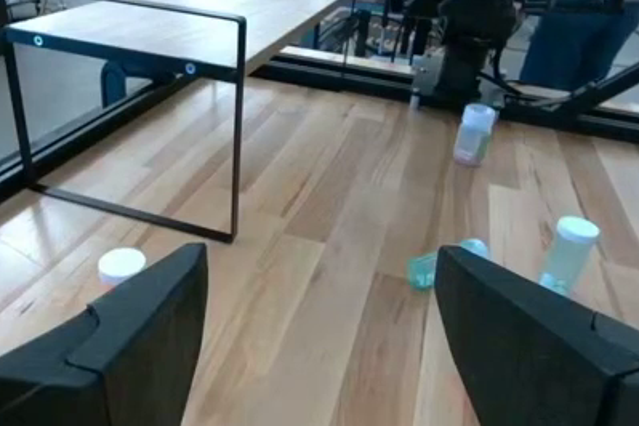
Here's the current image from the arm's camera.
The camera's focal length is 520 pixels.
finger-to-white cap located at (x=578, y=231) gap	31.0 centimetres
